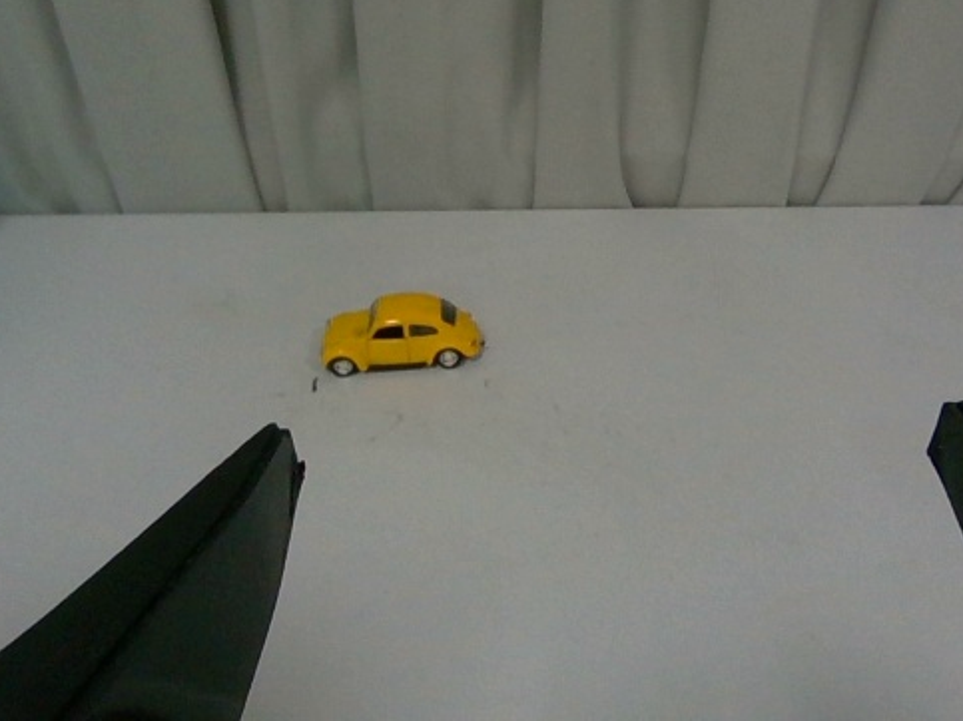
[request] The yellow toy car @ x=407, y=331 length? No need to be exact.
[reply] 97 mm
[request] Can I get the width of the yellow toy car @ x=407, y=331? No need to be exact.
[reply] 46 mm
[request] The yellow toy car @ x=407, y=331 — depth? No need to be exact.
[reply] 485 mm
